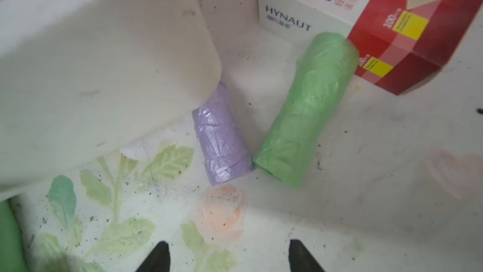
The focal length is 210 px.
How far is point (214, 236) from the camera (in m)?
0.172
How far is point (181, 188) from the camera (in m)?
0.184
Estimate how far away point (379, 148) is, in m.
0.161
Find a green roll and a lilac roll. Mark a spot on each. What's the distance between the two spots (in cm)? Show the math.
Green roll: pixel (327, 66), depth: about 14.4 cm
Lilac roll: pixel (228, 160), depth: about 15.2 cm
Offset across the image: about 9.3 cm
Depth offset = 15.2 - 14.4 = 0.8 cm
Straight-line distance = sqrt(offset across the image^2 + depth offset^2) = sqrt(9.3^2 + 0.8^2) = 9.3 cm
